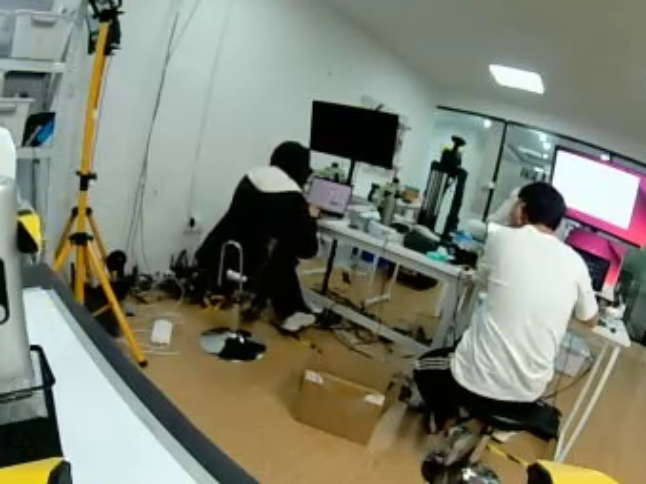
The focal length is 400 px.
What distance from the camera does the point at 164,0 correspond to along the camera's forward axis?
2319 millimetres

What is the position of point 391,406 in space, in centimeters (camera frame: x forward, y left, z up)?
(189.1, -35.7, -82.3)

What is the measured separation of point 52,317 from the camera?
54.3 cm

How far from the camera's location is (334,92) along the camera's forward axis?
393.4cm

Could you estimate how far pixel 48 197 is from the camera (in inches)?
70.29

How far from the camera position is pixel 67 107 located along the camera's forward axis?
6.523ft

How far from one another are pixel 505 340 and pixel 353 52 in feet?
11.984

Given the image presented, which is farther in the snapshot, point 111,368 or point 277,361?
point 277,361

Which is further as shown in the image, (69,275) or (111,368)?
(69,275)

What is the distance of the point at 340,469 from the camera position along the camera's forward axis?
1.392 meters

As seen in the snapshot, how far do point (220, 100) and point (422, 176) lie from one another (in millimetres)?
3656

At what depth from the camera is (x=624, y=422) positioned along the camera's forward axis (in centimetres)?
207.0

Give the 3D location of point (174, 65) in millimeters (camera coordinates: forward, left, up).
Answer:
(2550, 1029, 1293)

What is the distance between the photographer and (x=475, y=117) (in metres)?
5.367

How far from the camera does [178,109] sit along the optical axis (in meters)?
2.678

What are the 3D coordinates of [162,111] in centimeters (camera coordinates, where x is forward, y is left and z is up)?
(259.1, 110.8, 95.4)

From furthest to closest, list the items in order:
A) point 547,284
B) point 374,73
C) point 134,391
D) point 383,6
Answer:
point 374,73 > point 383,6 > point 547,284 > point 134,391

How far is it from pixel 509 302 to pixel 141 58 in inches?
101.84

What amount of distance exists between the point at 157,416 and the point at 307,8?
3.803m

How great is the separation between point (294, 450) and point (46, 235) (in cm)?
164.4

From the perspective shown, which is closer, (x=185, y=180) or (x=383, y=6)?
(x=185, y=180)

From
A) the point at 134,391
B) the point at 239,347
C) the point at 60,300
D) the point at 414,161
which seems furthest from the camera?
the point at 414,161

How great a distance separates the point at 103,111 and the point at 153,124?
0.394 m
